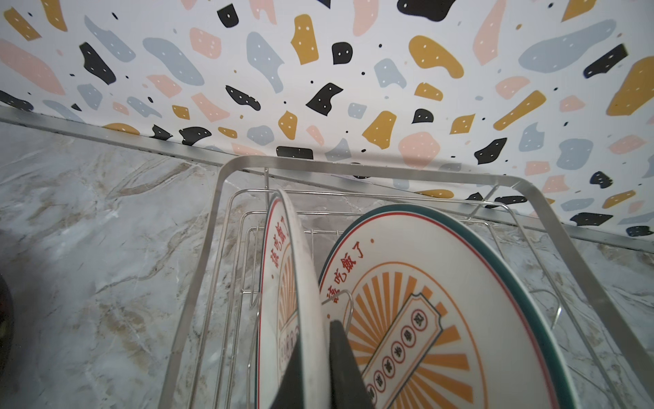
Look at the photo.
Question: Distance of pixel 180,44 from the lens in cm?
Answer: 24.4

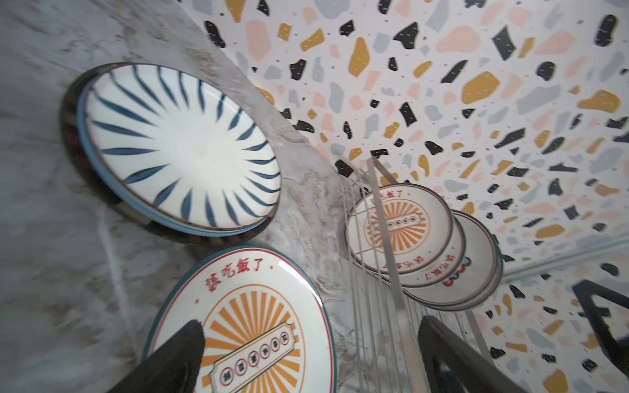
Question: Distance of pixel 49,197 from the lens in cm?
Answer: 16.8

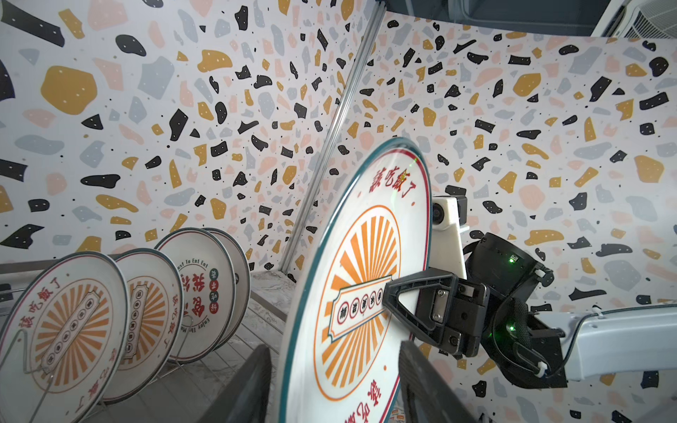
Question: Distance of pixel 150,19 from the lens in cm?
Answer: 39.6

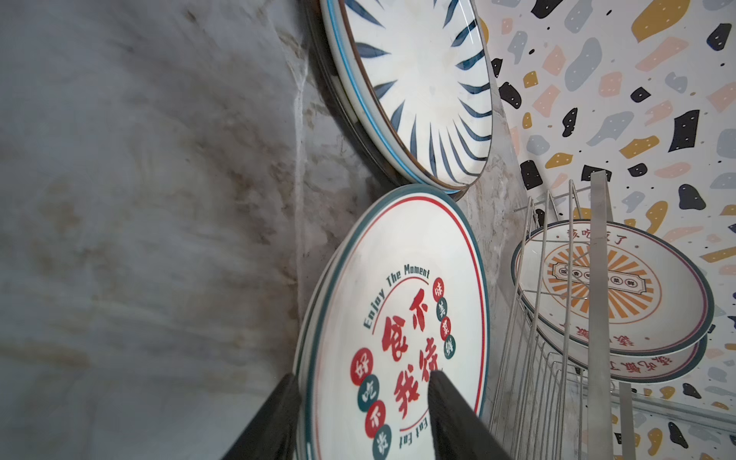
Question: Distance of pixel 363,191 from the lens in cm?
Answer: 18.8

